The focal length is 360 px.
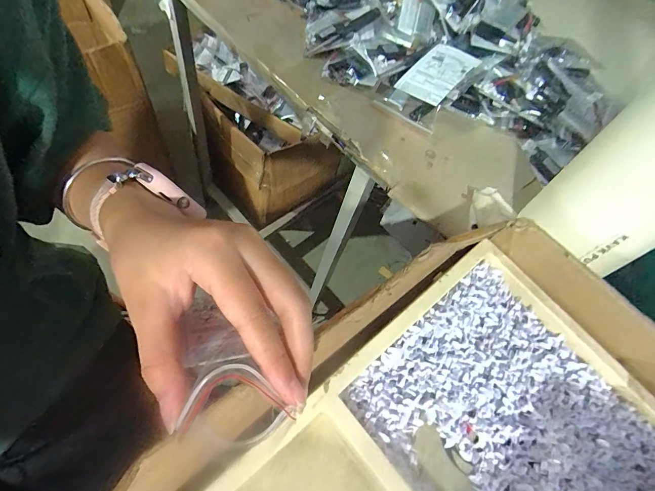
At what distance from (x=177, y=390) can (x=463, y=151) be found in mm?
324

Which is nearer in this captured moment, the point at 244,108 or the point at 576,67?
the point at 576,67

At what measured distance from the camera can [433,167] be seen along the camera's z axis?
0.336 m

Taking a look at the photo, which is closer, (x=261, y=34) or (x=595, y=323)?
(x=595, y=323)

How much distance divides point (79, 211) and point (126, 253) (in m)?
0.130

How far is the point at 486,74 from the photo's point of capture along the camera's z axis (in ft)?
1.234

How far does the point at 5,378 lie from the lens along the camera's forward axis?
0.307 metres

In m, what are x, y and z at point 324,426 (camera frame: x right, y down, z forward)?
(-0.002, 0.103, 0.203)

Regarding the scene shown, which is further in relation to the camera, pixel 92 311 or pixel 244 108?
pixel 244 108

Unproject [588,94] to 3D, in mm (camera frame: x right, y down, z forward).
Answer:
(286, -165, 389)

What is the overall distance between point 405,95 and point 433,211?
0.436 feet

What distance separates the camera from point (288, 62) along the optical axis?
36.5 centimetres

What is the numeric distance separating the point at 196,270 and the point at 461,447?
0.605 feet

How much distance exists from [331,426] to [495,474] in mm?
98

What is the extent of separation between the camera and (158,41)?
4.854ft

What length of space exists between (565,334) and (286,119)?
2.556 ft

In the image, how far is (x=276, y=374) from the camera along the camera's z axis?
0.148 m

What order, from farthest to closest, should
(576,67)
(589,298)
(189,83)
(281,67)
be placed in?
(189,83) → (576,67) → (281,67) → (589,298)

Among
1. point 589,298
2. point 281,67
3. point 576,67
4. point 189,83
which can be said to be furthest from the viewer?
point 189,83

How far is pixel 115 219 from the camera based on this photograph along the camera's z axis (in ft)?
0.637

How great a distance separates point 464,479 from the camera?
206 millimetres

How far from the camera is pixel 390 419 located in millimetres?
206

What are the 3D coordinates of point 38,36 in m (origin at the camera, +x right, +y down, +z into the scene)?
(-0.156, -0.112, 0.191)
